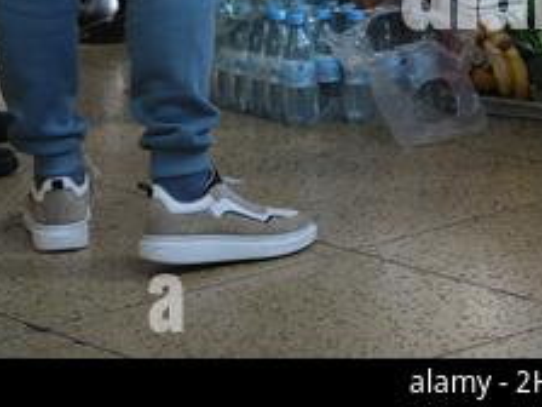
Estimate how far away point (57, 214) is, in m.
6.099
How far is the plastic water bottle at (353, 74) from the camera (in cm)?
748.7
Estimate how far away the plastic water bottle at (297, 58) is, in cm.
749.4
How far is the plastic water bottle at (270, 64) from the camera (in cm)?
760.3
